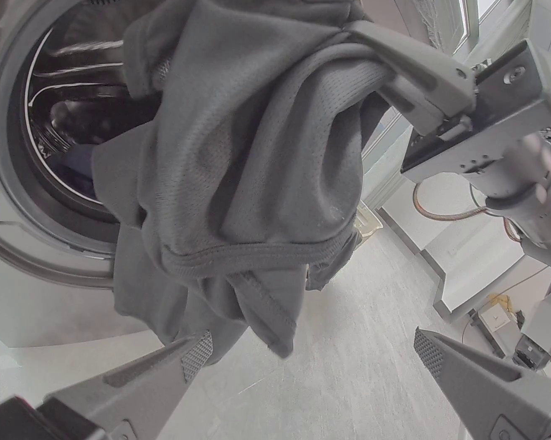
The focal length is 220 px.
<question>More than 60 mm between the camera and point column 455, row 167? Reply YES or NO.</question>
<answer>YES</answer>
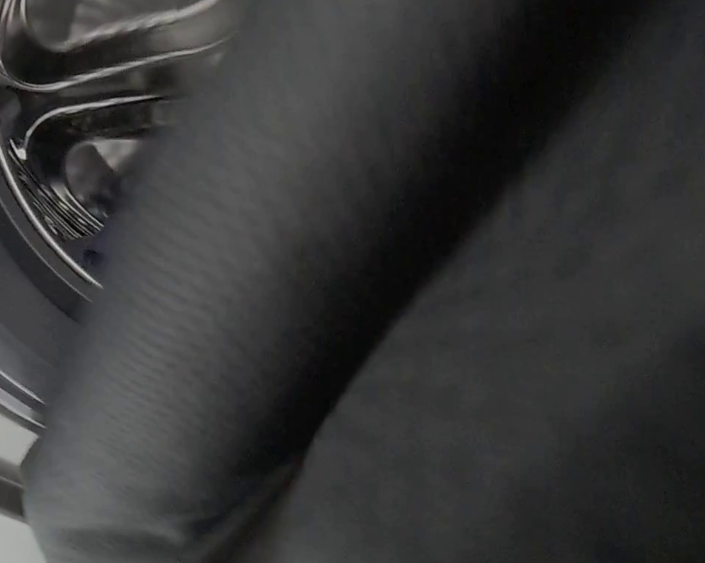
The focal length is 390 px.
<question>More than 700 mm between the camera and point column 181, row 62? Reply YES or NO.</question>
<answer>NO</answer>
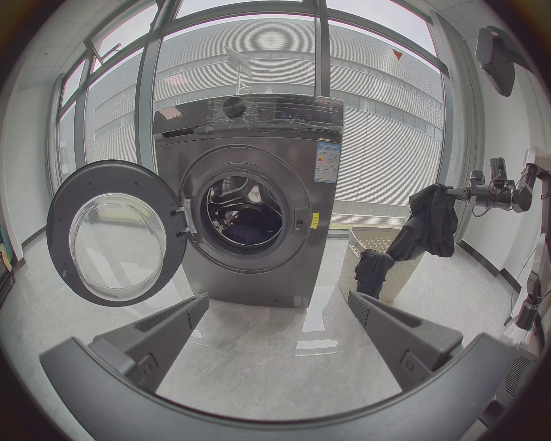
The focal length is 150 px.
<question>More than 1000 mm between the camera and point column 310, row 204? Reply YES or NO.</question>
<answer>NO</answer>
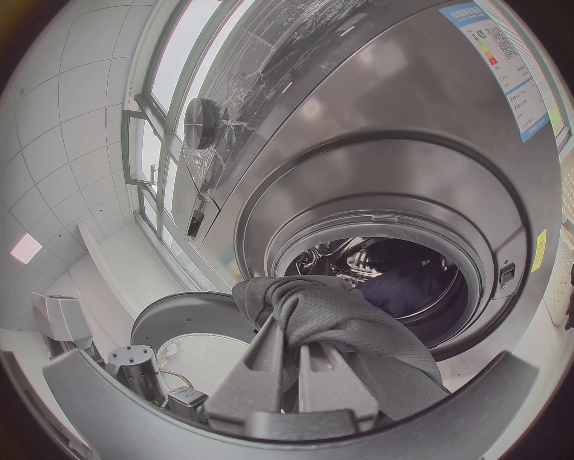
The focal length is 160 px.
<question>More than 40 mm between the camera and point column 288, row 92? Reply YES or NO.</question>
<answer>YES</answer>
